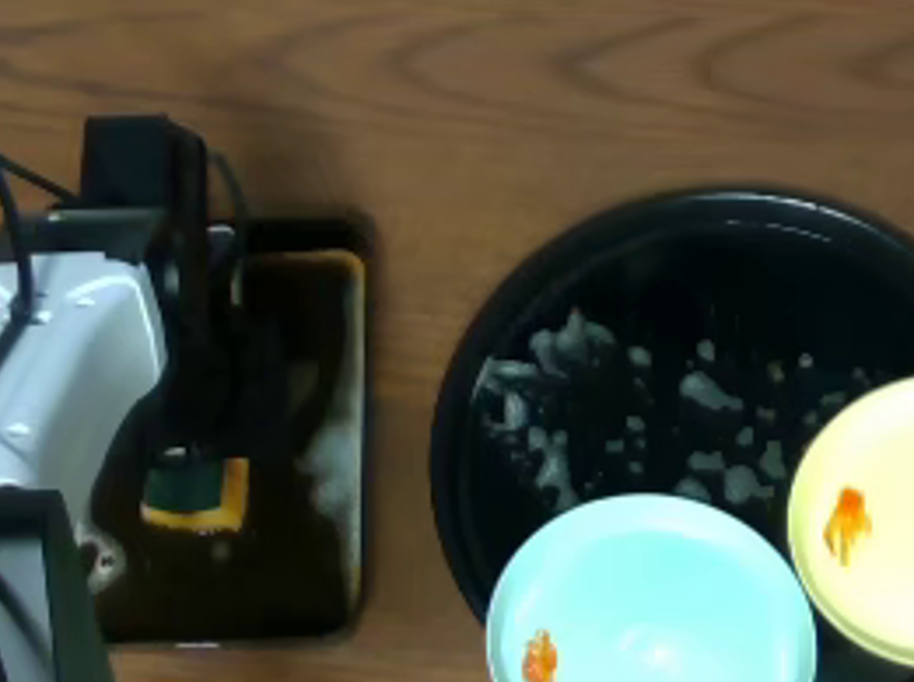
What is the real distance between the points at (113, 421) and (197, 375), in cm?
14.7
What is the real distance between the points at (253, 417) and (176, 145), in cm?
15.0
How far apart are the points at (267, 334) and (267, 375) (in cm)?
2.3
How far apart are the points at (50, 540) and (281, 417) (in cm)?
35.7
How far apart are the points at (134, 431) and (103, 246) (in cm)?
20.0
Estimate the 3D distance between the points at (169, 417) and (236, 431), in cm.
5.1
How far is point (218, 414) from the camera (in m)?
0.824
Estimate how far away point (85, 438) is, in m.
0.588
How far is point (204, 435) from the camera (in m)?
0.837
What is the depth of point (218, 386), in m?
0.803
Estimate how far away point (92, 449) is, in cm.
59.6
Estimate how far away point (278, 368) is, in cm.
84.7
